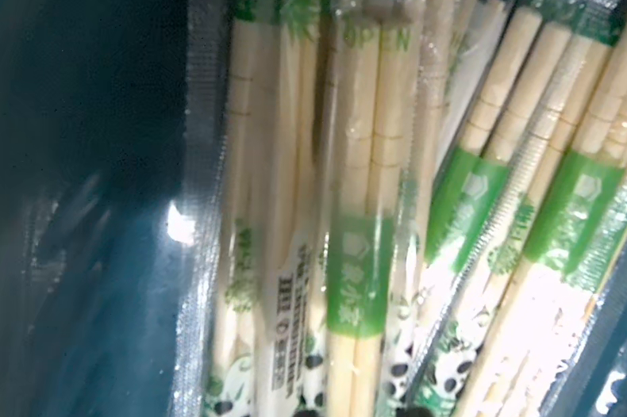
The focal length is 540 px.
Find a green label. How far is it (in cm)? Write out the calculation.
Pixel: (584, 185)
Endpoints: (547, 266), (596, 160)
Size in pixels = √((596 - 547)² + (266 - 160)²) = 117 px
Actual size ≈ 2.7 cm
Distance = focal length × actual size / size in pixels = 540 × 2.7 / 117 = 12.5 cm
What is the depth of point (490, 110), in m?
0.12
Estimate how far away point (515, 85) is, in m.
0.11
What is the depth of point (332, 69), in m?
0.09
